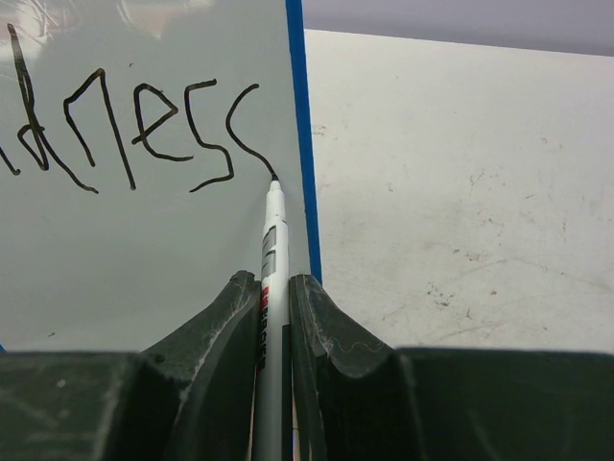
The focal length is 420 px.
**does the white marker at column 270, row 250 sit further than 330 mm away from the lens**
no

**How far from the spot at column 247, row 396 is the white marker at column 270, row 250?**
70 mm

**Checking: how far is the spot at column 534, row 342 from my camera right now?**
314 mm

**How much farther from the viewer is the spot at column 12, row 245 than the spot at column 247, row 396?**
118 mm

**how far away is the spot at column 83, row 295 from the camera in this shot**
230 mm

